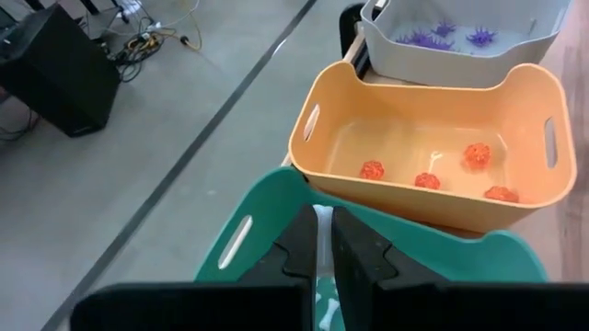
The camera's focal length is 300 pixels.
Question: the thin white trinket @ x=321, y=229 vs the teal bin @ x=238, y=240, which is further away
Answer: I'd go with the teal bin.

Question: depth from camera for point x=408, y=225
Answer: Point x=408, y=225 sits about 225mm away.

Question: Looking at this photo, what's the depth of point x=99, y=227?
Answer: 1466mm, roughly.

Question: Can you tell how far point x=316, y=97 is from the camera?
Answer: I'd say 297mm.

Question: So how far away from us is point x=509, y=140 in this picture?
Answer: Point x=509, y=140 sits about 288mm away.

